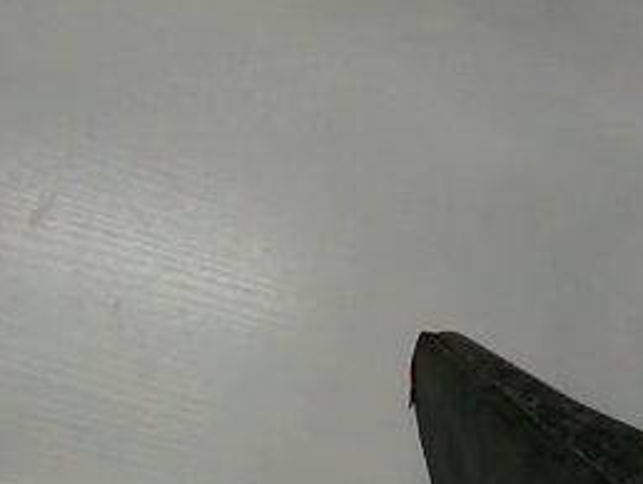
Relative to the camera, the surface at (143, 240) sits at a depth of 394mm.
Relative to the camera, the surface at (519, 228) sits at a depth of 519mm.
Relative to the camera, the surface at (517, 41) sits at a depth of 517mm.
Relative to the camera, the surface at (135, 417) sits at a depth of 394mm.
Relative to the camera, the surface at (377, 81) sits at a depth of 464mm.
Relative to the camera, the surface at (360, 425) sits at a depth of 461mm.
